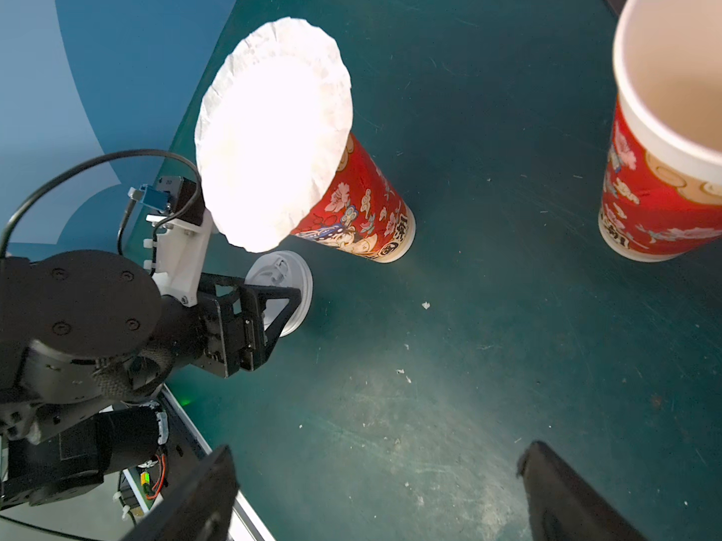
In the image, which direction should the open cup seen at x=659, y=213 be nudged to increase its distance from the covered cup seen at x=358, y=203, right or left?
right
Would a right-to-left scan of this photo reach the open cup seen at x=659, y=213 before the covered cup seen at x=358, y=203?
yes
